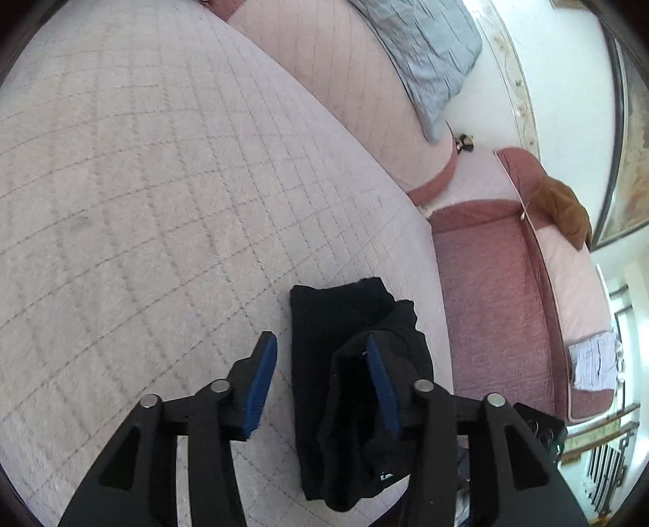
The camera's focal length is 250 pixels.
depth order pixel (x=344, y=265) vs the black pants @ (x=345, y=365) - farther: pixel (x=344, y=265)
depth at the pale quilted cushion @ (x=162, y=183) (centimetres): 14
farther object (pixel (x=234, y=88) | pixel (x=290, y=83)): pixel (x=290, y=83)
distance the pale quilted cushion @ (x=162, y=183) to pixel (x=290, y=83) (centimetres): 32
